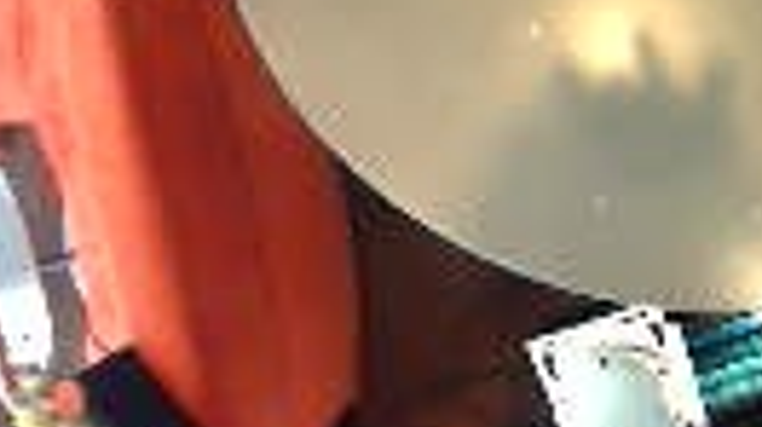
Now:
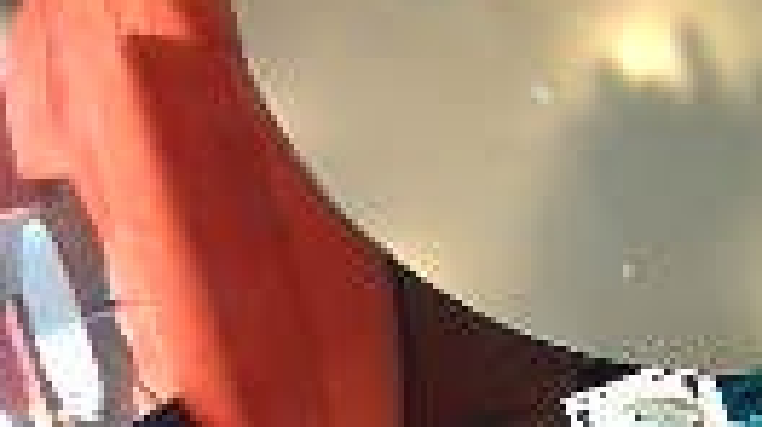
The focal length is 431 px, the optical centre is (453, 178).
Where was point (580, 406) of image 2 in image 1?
[545, 350]
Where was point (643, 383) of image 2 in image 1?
[612, 327]
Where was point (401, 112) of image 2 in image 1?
[388, 42]
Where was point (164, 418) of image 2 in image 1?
[117, 368]
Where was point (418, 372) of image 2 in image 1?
[376, 333]
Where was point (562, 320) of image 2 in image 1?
[536, 257]
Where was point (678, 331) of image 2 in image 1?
[649, 273]
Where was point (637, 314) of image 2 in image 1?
[611, 254]
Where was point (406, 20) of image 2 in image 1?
out of view
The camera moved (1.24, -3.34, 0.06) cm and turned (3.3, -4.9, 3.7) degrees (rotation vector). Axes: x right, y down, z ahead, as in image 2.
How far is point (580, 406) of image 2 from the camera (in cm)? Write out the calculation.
Match in image 1: (545, 350)
Lens distortion: too large to triangulate
Depth by eye ≈ 36.5 cm
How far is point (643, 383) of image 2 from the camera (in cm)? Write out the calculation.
Match in image 1: (612, 327)
Lens distortion: too large to triangulate
Depth by eye ≈ 34.2 cm
